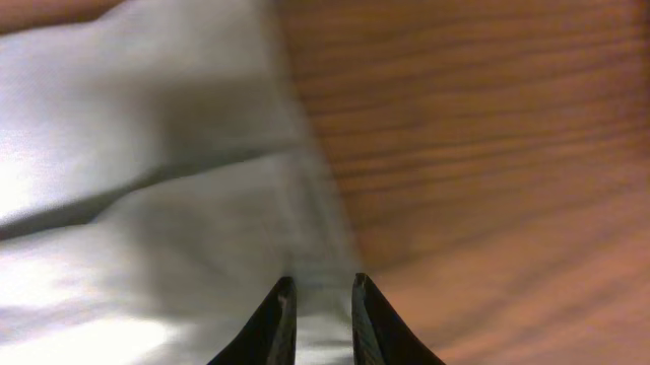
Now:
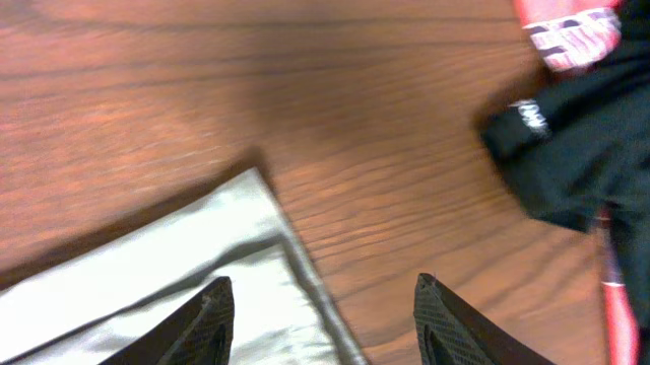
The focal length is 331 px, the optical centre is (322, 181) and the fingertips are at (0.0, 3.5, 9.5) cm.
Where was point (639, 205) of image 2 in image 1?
out of view
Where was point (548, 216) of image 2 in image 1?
out of view
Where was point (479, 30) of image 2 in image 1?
out of view
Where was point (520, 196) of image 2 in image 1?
out of view
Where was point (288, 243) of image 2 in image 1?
[299, 154]
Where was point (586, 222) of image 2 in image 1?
out of view
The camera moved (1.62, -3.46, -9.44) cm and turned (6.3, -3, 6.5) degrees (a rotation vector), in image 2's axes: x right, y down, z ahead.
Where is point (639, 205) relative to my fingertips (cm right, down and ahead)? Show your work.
Same point in image 1: out of view, so can't triangulate
Estimated depth ≈ 21.8 cm
Right of the camera ≈ 21.2 cm
Down from the camera ≈ 1.6 cm
Offset = (right, down, depth) - fingertips = (21.2, 1.6, 21.8) - (0.0, 3.5, 9.5) = (21.2, -1.9, 12.3) cm
Is that point where the fingertips would close? no
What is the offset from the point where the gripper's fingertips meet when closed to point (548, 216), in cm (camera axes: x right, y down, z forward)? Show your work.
Same point in image 1: out of view, so can't triangulate
Estimated depth ≈ 22.2 cm
Right of the camera ≈ 15.4 cm
Down from the camera ≈ 2.4 cm
Offset = (right, down, depth) - fingertips = (15.4, 2.4, 22.2) - (0.0, 3.5, 9.5) = (15.4, -1.1, 12.7) cm
Is that point where the fingertips would close? no
